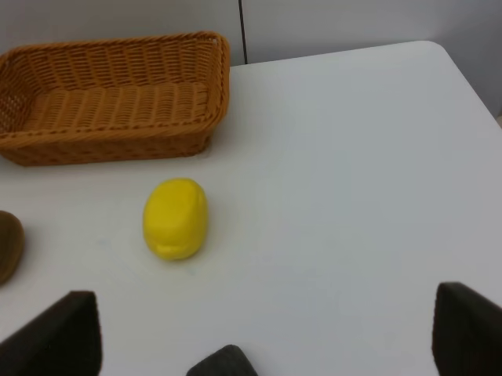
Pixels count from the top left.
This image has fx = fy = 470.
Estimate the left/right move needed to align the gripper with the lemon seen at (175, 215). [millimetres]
Left by 70 millimetres
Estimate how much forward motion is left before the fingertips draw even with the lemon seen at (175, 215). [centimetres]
28.3 centimetres
